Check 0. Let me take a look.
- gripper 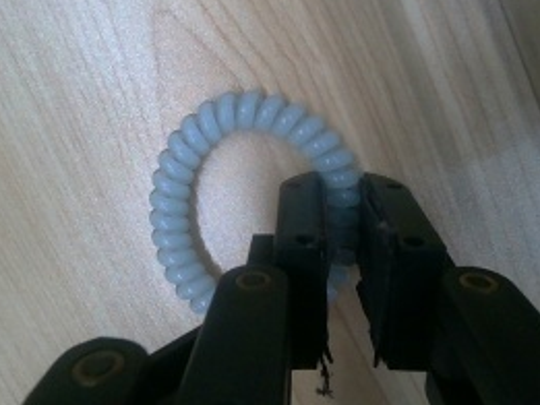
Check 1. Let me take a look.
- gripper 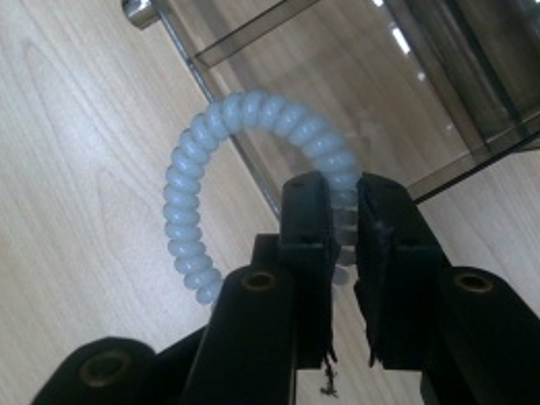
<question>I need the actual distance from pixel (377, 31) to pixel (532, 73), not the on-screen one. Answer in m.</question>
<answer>0.069 m</answer>
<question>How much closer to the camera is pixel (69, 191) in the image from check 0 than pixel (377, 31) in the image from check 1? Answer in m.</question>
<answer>0.070 m</answer>
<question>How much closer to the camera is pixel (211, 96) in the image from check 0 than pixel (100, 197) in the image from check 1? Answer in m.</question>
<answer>0.081 m</answer>
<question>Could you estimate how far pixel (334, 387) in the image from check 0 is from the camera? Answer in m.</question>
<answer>0.119 m</answer>
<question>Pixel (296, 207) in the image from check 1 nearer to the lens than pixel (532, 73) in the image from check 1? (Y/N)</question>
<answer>Y</answer>
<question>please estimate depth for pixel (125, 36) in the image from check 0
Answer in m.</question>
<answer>0.104 m</answer>
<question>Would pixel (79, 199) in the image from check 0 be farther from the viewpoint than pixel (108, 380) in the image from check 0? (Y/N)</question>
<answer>Y</answer>
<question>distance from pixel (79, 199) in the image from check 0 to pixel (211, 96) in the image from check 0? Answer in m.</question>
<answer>0.041 m</answer>
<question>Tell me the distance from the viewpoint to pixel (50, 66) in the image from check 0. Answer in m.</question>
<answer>0.107 m</answer>
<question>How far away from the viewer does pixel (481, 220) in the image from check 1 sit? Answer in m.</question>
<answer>0.187 m</answer>
